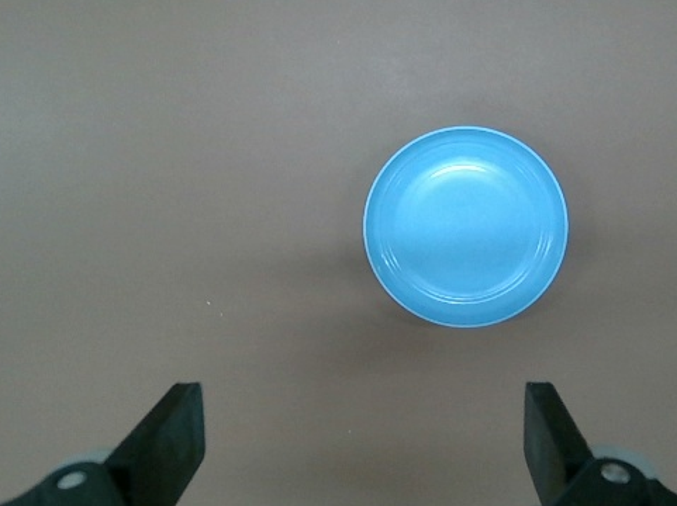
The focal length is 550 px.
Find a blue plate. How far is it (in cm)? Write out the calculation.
Pixel: (466, 211)
Opposite edges: (363, 226), (567, 226)
Apparent size = 567 - 363 = 204 px
Real size ~ 19.8 cm
Distance from the camera = focal length * real size / apparent size = 550 * 19.8 / 204 = 53.4 cm
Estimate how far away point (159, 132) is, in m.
0.563
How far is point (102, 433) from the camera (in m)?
0.593
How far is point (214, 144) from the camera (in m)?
0.561
